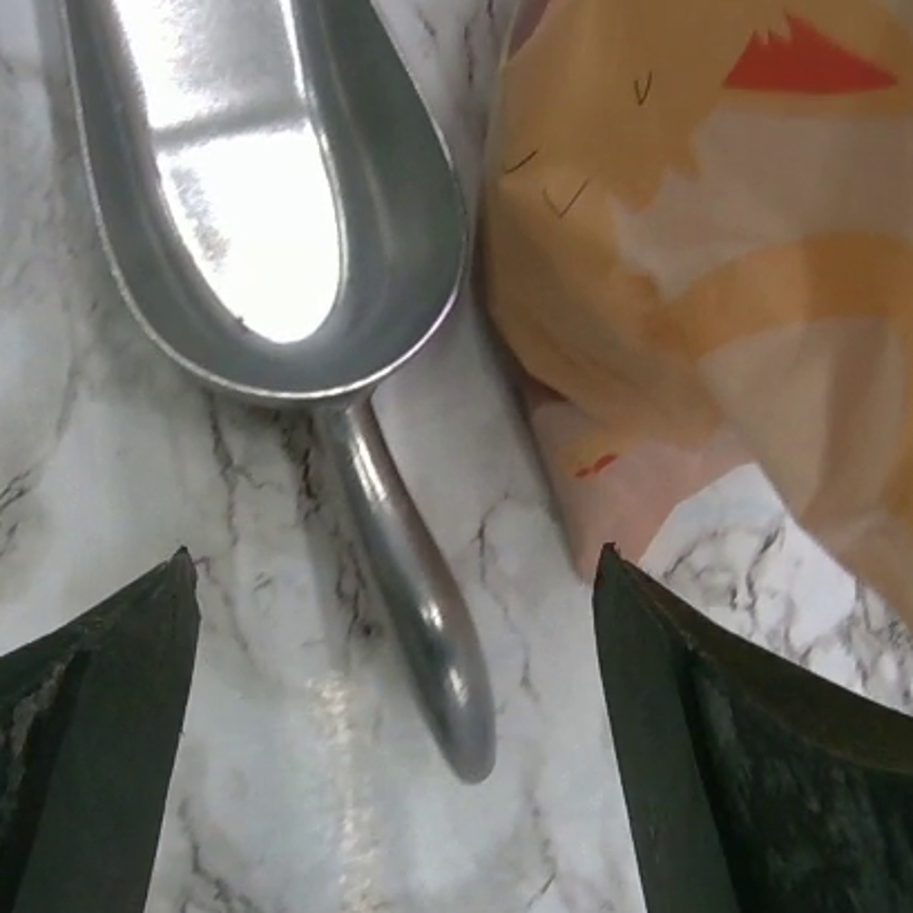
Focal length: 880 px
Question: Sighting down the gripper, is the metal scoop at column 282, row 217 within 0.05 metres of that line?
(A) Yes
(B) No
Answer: A

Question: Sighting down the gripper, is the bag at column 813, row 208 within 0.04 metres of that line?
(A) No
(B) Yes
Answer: A

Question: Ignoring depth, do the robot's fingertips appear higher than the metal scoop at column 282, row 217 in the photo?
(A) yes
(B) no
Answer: B

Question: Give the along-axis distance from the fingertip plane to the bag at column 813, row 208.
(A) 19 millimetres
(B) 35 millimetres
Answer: B

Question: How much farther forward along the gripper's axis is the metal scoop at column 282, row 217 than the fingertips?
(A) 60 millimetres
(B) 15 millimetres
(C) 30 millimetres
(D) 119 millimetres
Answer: D

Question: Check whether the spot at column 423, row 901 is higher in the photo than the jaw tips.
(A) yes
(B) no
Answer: B

